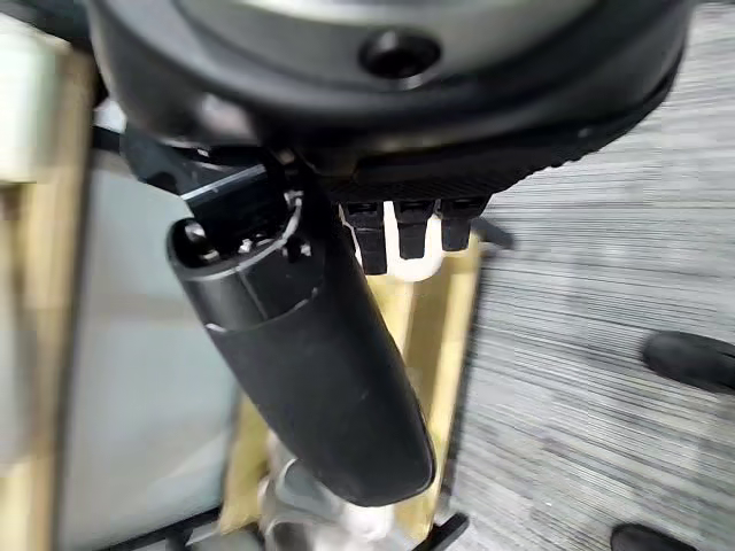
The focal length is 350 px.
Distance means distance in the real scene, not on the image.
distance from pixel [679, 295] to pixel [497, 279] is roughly 26.6 cm
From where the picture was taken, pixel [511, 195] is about 66.8 cm away.
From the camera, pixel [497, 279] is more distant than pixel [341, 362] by 61.2 cm.
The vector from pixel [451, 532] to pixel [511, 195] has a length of 63.0 cm.
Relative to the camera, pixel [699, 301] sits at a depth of 48.9 cm.
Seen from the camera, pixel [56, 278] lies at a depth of 22.2 cm.
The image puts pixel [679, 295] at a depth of 50.5 cm.
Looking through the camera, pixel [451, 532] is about 62.3 cm away.
